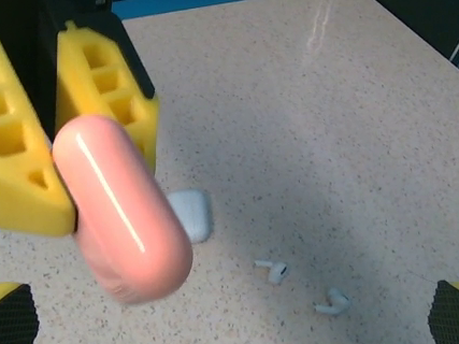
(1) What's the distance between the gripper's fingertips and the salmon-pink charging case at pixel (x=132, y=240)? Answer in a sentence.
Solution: From the end effector fingertips to the salmon-pink charging case it is 3.6 centimeters.
